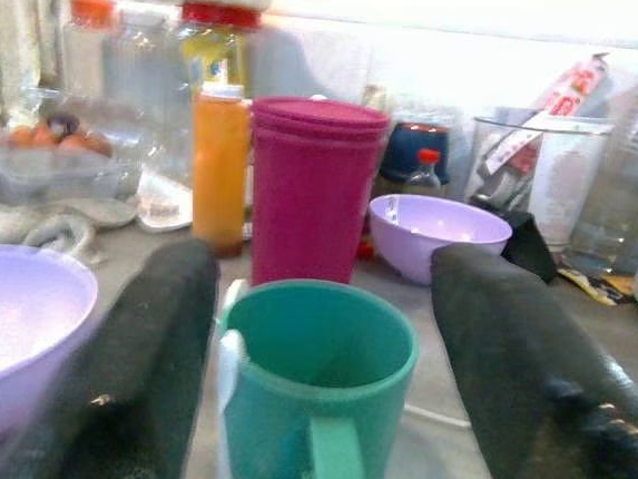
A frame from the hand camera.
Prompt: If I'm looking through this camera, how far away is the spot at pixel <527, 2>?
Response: 521mm

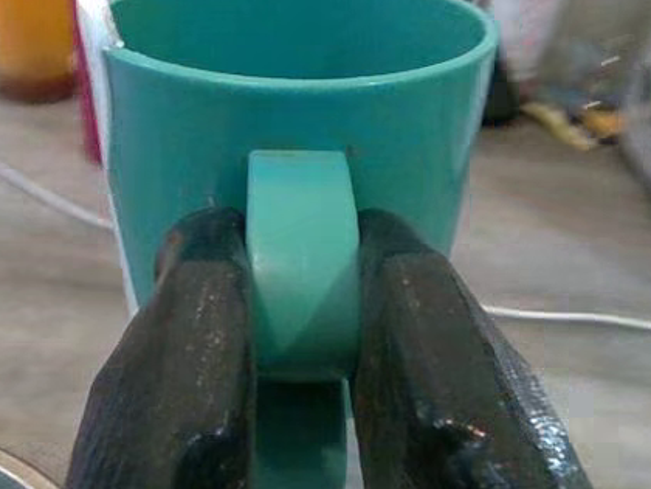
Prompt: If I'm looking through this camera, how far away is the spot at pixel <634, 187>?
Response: 417mm

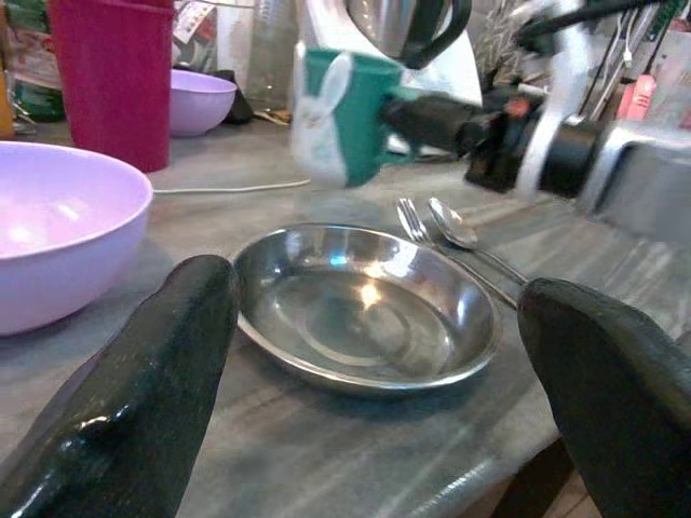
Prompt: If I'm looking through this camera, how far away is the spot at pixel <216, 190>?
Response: 398mm

